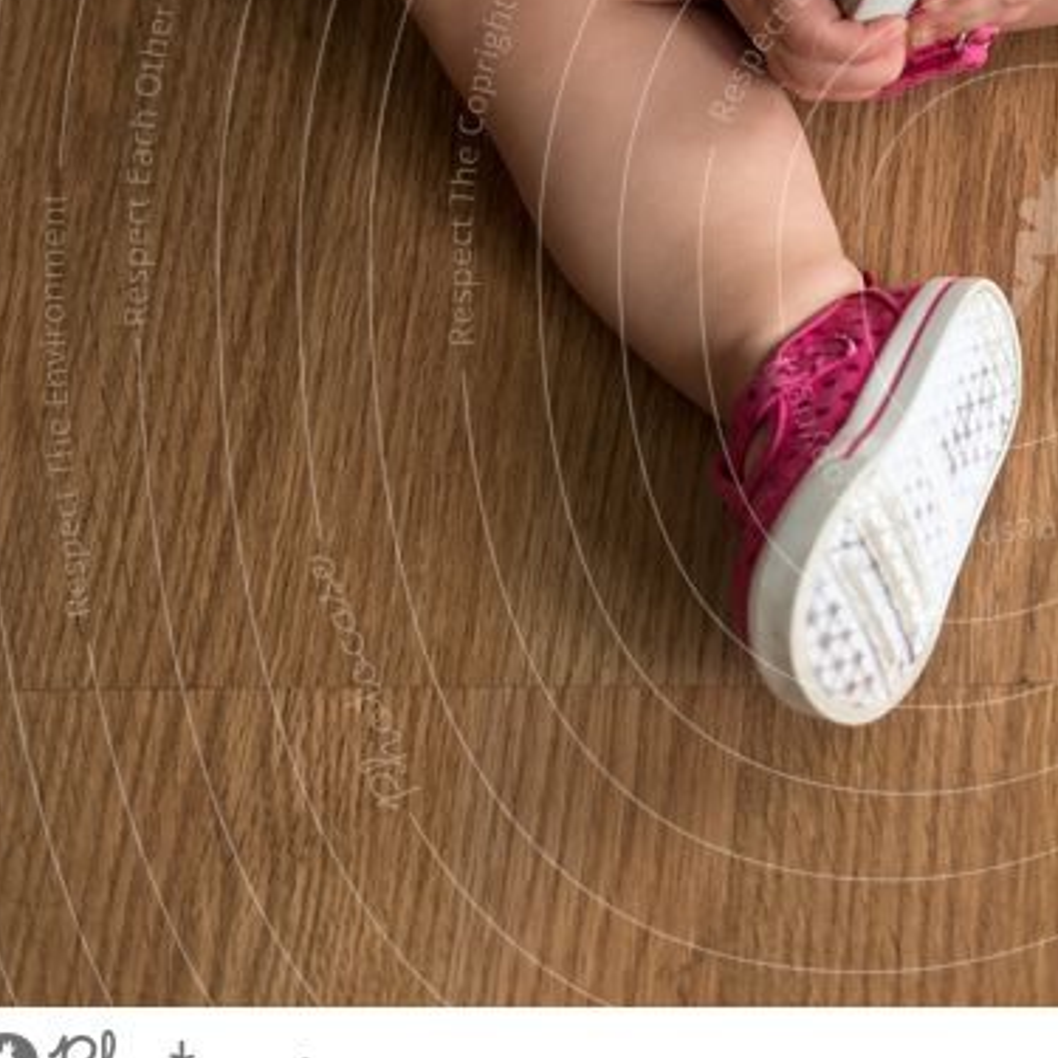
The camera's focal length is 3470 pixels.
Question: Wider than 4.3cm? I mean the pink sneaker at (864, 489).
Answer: yes

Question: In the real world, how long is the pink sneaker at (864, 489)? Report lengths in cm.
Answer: Best guess, 12.0cm.

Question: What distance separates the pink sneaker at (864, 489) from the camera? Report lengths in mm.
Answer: Approximately 914mm.

